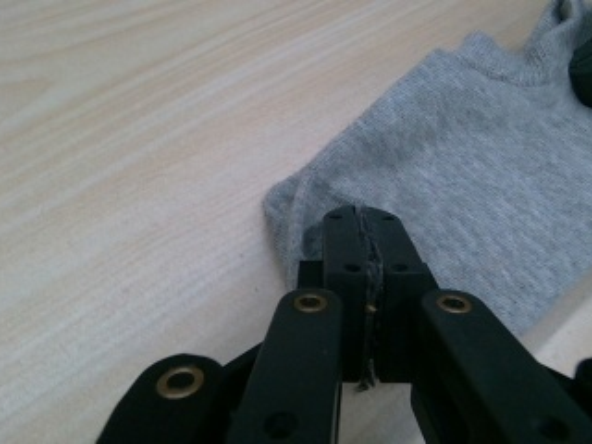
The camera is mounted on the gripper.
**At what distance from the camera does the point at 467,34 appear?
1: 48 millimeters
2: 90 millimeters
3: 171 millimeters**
3

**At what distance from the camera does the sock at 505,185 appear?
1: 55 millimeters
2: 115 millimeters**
2

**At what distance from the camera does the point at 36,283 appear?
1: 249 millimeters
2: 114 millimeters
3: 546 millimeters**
2

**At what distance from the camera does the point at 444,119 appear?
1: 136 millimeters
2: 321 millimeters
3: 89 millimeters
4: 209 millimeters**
1

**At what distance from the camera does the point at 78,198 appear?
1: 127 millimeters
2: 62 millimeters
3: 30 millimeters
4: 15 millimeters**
1

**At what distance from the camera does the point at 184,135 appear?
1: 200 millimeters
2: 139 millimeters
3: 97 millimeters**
2

